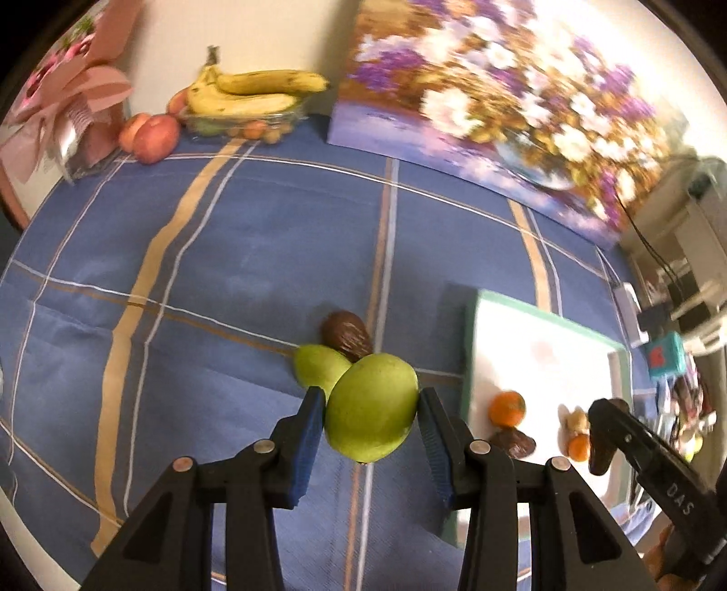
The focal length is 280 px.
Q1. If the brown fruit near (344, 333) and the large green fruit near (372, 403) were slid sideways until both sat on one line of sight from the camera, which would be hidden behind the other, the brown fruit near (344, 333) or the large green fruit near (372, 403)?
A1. The brown fruit.

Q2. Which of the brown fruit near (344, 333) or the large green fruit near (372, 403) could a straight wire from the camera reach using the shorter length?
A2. The large green fruit.

